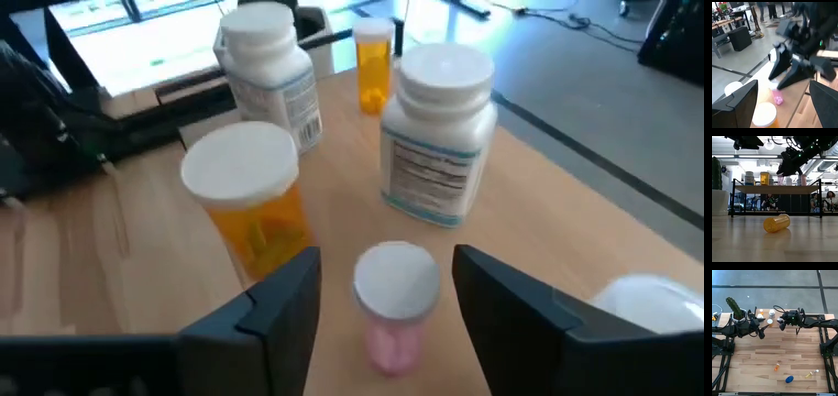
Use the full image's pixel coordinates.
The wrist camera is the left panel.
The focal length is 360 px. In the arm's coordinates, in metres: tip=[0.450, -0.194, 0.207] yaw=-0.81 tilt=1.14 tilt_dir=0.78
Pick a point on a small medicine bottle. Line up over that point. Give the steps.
Small medicine bottle: pixel (393, 302)
Where the gripper would land: (393, 261)
Gap right in the picture: about 0.000 m
Gap up in the picture: about -0.013 m
Picture right, in the arm's axes = (cos(yaw), sin(yaw)) = (cos(-0.81), sin(-0.81)) = (0.689, -0.724)
Picture up, in the arm's axes = (-sin(yaw), cos(yaw)) = (0.724, 0.689)
Move = gap right * picture right + gap up * picture up = 0.000 * (0.689, -0.724) + (-0.013) * (0.724, 0.689) = (-0.009, -0.009) m
Target = tip + move = (0.450, -0.194) + (-0.009, -0.009) = (0.441, -0.203) m
Distance to move = sqrt((-0.009)^2 + (-0.009)^2) = 0.013 m
Lined up already (within 0.02 m)? 0.013 < 0.02, so yes
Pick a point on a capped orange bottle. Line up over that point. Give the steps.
Capped orange bottle: pixel (252, 204)
Where the gripper would land: (393, 261)
Gap right in the picture: about -0.049 m
Gap up in the picture: about 0.026 m
Picture right, in the arm's axes = (cos(yaw), sin(yaw)) = (cos(-0.81), sin(-0.81)) = (0.689, -0.724)
Picture up, in the arm's axes = (-sin(yaw), cos(yaw)) = (0.724, 0.689)
Move = gap right * picture right + gap up * picture up = -0.049 * (0.689, -0.724) + 0.026 * (0.724, 0.689) = (-0.015, 0.053) m
Target = tip + move = (0.450, -0.194) + (-0.015, 0.053) = (0.435, -0.141) m
Distance to move = sqrt((-0.015)^2 + 0.053^2) = 0.055 m
Lined up already (within 0.02 m)? 0.055 >= 0.02, so no
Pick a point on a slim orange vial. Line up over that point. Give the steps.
Slim orange vial: pixel (374, 66)
Where the gripper would land: (393, 261)
Gap right in the picture: about -0.001 m
Gap up in the picture: about 0.168 m
Picture right, in the arm's axes = (cos(yaw), sin(yaw)) = (cos(-0.81), sin(-0.81)) = (0.689, -0.724)
Picture up, in the arm's axes = (-sin(yaw), cos(yaw)) = (0.724, 0.689)
Move = gap right * picture right + gap up * picture up = -0.001 * (0.689, -0.724) + 0.168 * (0.724, 0.689) = (0.121, 0.116) m
Target = tip + move = (0.450, -0.194) + (0.121, 0.116) = (0.571, -0.078) m
Distance to move = sqrt(0.121^2 + 0.116^2) = 0.168 m
Lined up already (within 0.02 m)? 0.168 >= 0.02, so no
